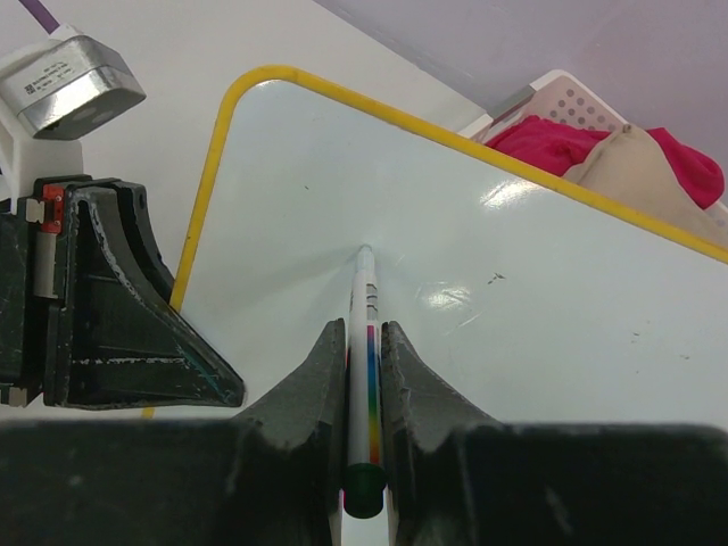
Of pixel (569,474) and pixel (454,261), which lies nearer to the camera? pixel (569,474)
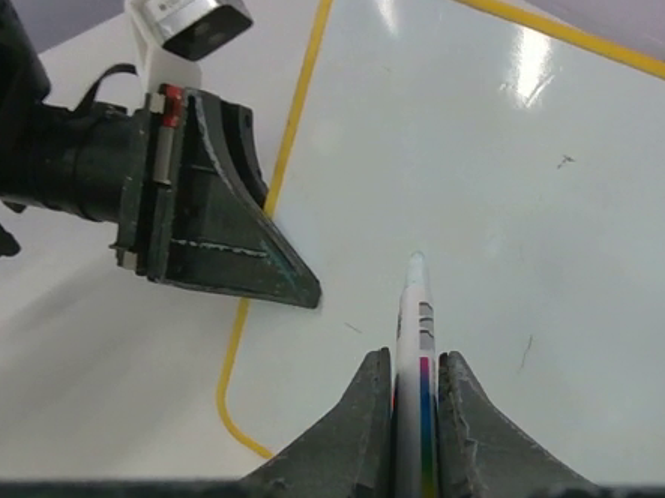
Of pixel (152,336) and pixel (419,230), which lies nearer to the camera? pixel (419,230)
